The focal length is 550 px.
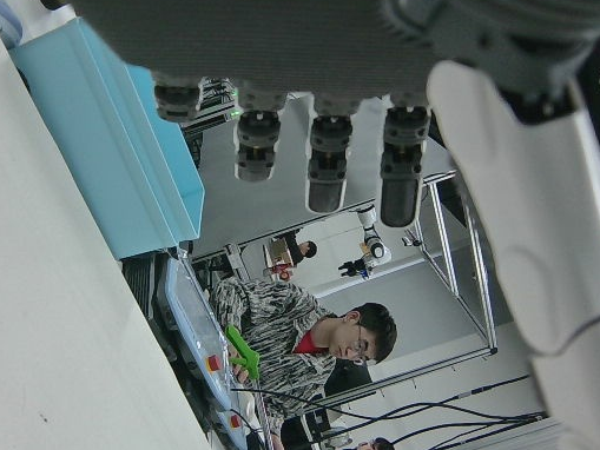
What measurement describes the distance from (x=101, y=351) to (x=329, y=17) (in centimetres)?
61.4

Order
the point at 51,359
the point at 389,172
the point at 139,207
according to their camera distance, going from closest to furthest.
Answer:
1. the point at 389,172
2. the point at 51,359
3. the point at 139,207

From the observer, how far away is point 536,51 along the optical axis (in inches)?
2.74

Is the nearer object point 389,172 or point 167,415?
point 389,172

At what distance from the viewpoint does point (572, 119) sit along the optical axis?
7.3 cm

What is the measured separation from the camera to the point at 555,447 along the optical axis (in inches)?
37.85

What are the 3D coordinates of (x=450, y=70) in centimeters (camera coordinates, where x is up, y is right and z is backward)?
(2.2, 2.1, -7.8)

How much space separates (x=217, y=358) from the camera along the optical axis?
1004 millimetres

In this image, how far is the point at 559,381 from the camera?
8.5 cm

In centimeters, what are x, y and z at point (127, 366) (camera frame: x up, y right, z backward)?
(-17.9, -21.7, -67.7)

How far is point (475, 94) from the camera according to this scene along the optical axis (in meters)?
0.076

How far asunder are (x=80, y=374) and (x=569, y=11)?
580mm

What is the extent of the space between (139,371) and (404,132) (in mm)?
618

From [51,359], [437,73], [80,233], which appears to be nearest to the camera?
[437,73]

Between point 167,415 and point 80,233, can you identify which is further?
point 167,415

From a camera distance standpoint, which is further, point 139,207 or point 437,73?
point 139,207

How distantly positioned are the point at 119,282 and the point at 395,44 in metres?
0.715

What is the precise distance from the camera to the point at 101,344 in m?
0.624

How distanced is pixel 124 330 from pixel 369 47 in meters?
0.683

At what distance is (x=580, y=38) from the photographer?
0.066 m

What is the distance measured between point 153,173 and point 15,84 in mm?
193

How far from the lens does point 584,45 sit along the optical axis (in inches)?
2.72

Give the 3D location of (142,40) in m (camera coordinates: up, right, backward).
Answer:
(0.029, -0.024, -0.083)
